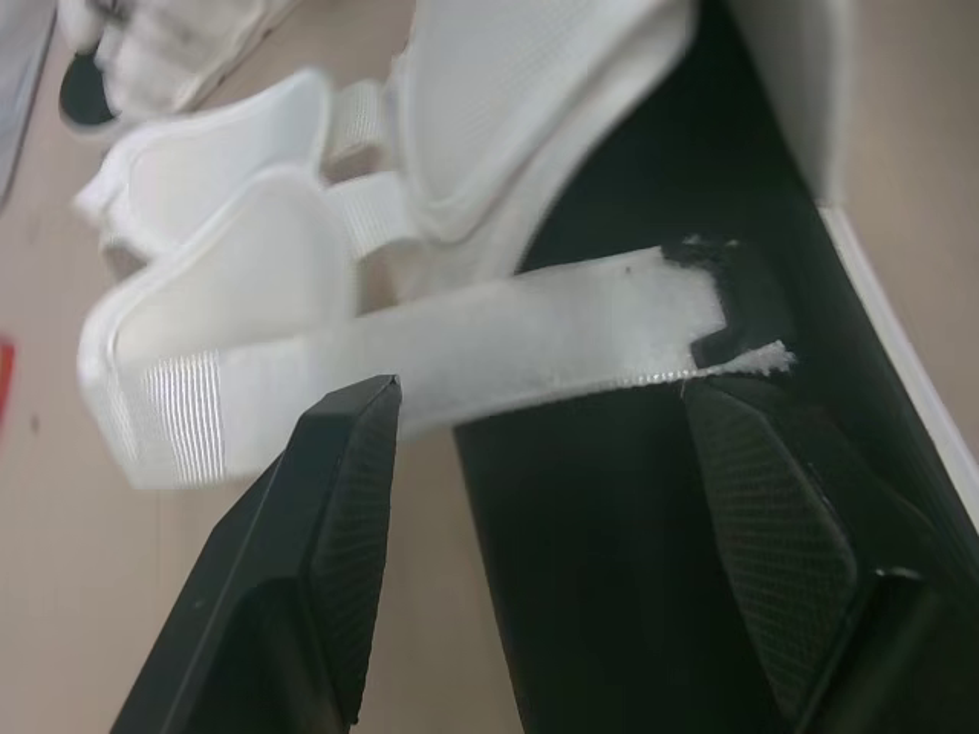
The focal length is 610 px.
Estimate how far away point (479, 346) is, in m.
0.11
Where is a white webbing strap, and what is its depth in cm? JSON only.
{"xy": [562, 332], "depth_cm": 10.3}
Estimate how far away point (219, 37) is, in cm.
29.0
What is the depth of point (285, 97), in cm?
17.3
